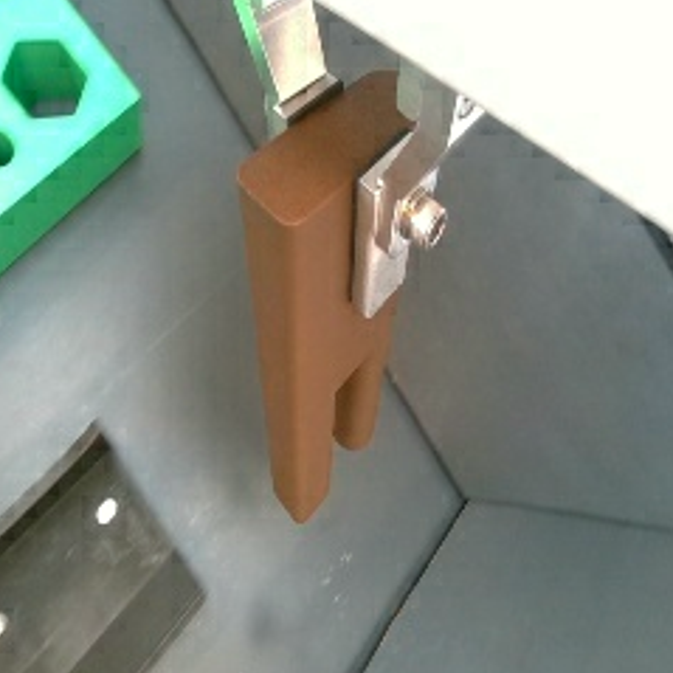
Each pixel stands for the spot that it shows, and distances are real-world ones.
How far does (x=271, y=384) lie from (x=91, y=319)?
227 millimetres

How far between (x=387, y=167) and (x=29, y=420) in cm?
29.7

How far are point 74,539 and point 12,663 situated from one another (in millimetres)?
59

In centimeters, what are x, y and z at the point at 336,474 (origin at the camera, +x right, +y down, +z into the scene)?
(0.0, 8.7, 36.9)

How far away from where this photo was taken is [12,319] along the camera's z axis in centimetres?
30.1

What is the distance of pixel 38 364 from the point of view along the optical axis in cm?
30.2

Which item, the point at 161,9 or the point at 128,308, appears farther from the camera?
the point at 161,9

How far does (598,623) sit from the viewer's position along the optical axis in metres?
0.327

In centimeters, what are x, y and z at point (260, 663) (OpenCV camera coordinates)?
(-5.6, 17.9, 31.7)

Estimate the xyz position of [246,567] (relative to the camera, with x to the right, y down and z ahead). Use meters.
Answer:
(-0.068, 0.130, 0.327)

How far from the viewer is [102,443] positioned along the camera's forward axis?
27.4cm

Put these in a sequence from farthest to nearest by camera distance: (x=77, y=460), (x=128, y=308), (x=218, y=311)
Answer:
(x=218, y=311)
(x=128, y=308)
(x=77, y=460)

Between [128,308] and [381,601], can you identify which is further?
[381,601]

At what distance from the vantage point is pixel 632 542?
14.00 inches

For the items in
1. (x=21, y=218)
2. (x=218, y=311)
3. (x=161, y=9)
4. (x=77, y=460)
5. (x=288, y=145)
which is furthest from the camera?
(x=161, y=9)

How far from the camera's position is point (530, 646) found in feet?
1.068

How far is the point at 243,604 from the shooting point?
0.321 m

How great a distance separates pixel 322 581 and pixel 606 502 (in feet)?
0.780

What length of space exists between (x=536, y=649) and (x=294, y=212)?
328 millimetres

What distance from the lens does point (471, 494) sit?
15.64 inches

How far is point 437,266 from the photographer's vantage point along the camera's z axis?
37.0 centimetres

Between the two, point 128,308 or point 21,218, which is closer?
point 21,218

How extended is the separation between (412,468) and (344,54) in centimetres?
27.3
